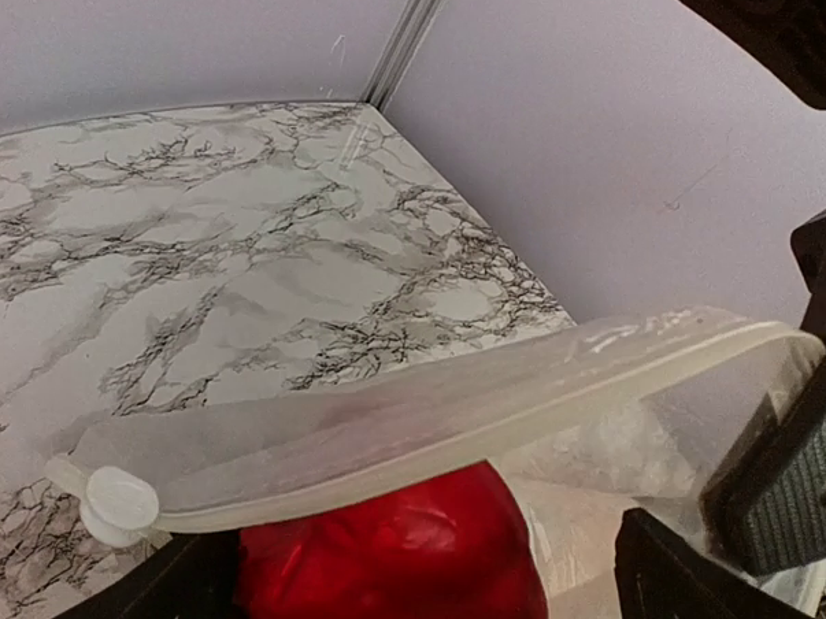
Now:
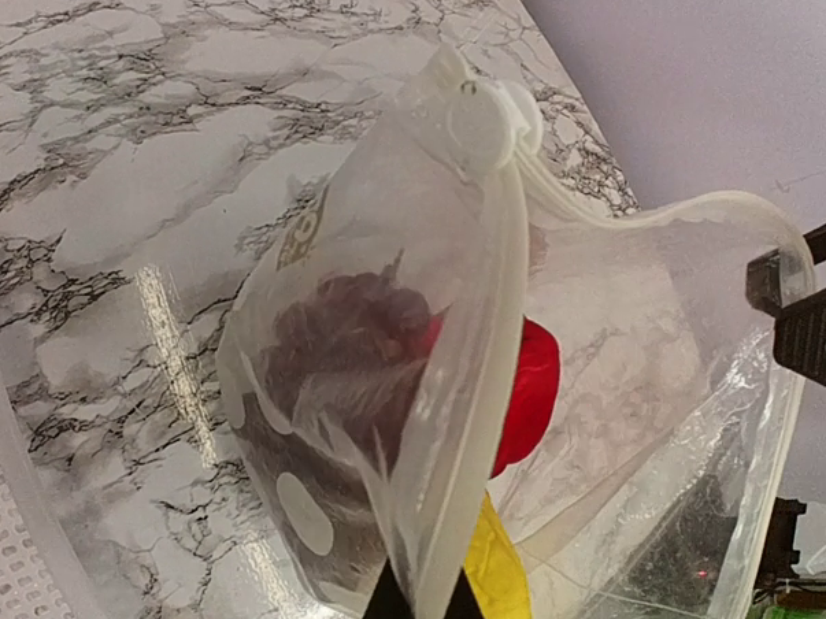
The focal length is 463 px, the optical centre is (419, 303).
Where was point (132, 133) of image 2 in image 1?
[4, 292]
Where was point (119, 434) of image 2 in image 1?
[2, 576]
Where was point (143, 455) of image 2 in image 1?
[25, 596]
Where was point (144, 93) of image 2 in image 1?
[15, 254]
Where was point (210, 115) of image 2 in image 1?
[72, 269]
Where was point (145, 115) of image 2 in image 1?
[16, 274]
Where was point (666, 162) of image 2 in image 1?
[552, 225]
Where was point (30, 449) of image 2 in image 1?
out of view
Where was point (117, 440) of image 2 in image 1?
[0, 581]
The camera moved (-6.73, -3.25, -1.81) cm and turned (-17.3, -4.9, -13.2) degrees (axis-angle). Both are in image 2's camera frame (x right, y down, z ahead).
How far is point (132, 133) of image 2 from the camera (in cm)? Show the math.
Match in image 1: (4, 292)
Lens distortion: too large to triangulate
Depth by eye ≈ 26.6 cm
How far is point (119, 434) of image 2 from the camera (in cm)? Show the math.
Match in image 1: (2, 576)
Lens distortion: too large to triangulate
Depth by eye ≈ 21.9 cm
